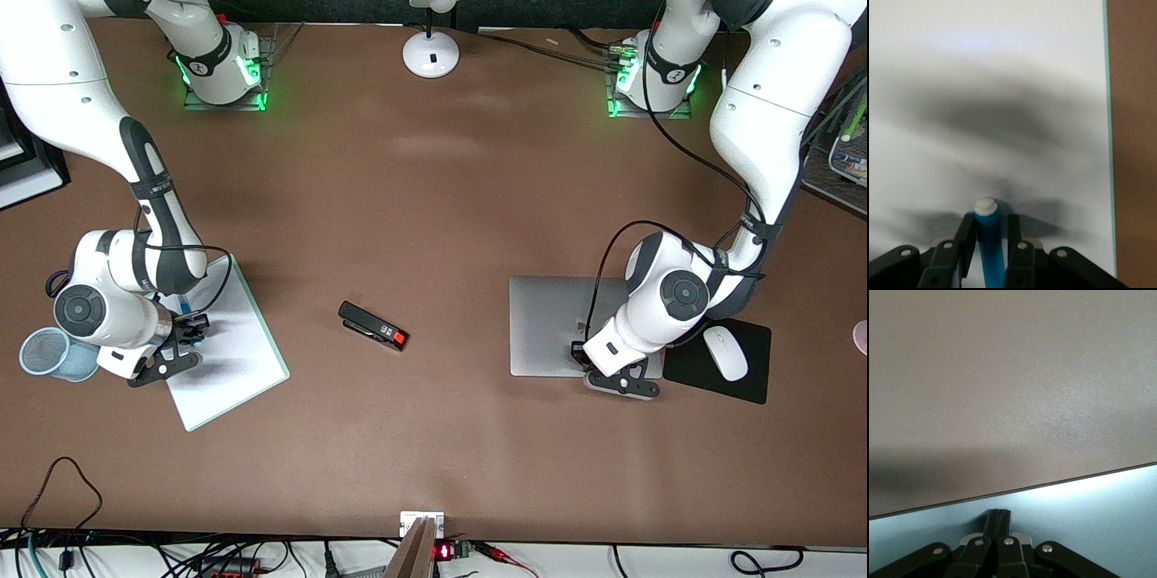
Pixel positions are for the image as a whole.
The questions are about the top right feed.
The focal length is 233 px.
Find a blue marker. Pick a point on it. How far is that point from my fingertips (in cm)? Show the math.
Where the fingertips would meet: at (993, 229), depth ≈ 16.4 cm
Blue marker: at (989, 240), depth ≈ 15.1 cm
Ahead = object depth − fingertip depth = 15.1 − 16.4 = -1.3 cm
Right of the fingertips ≈ -0.1 cm
Down from the fingertips ≈ 0.3 cm
Total distance = √(ahead² + right² + down²) = √((-1.3)² + (-0.1)² + 0.3²) = 1.3 cm
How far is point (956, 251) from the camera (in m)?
0.11
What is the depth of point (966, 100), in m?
0.14
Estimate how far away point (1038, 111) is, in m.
0.14
